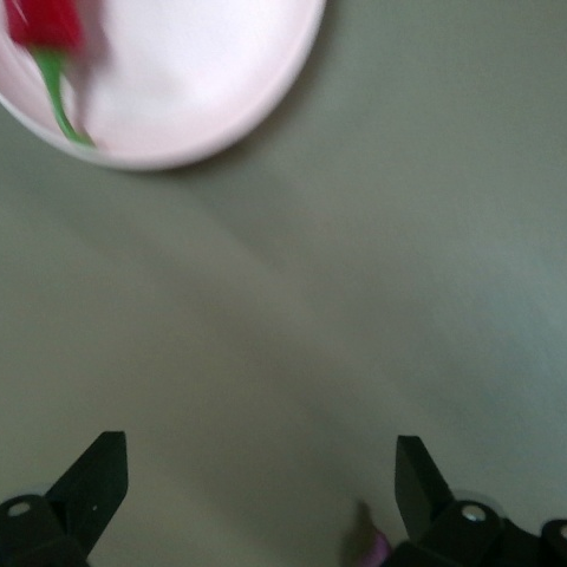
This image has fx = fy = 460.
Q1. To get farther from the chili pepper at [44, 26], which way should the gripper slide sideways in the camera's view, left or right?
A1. right

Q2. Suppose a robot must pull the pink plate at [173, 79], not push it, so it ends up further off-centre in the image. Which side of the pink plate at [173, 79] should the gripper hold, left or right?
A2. left

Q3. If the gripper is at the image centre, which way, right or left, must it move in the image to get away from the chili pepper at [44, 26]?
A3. right

